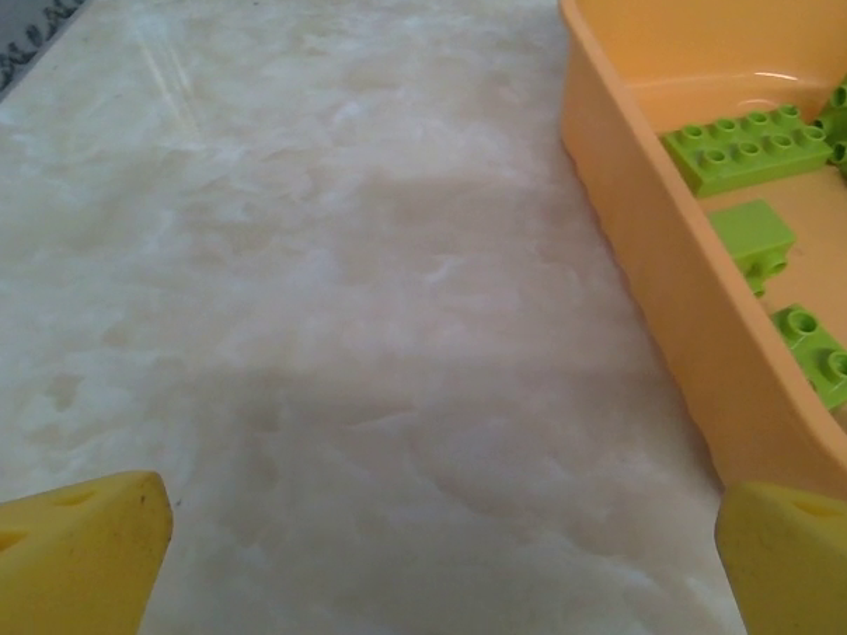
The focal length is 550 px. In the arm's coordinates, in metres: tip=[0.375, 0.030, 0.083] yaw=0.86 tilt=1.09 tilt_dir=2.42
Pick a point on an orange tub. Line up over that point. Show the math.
Orange tub: at (680, 42)
Going straight down, the gripper lands at: (435, 582)
Offset right in the picture ≈ 0.108 m
Offset up in the picture ≈ 0.216 m
Picture right, in the arm's axes = (cos(yaw), sin(yaw)) = (cos(0.86), sin(0.86)) = (0.652, 0.758)
Picture up, in the arm's axes = (-sin(yaw), cos(yaw)) = (-0.758, 0.652)
Move = offset right × picture right + offset up × picture up = 0.108 × (0.652, 0.758) + 0.216 × (-0.758, 0.652) = (-0.093, 0.223) m
Target = tip + move = (0.375, 0.030) + (-0.093, 0.223) = (0.282, 0.253) m
Length of the move = √((-0.093)² + 0.223²) = 0.242 m
Lined up to begin with (within 0.02 m)? 0.242 ≥ 0.02, so no
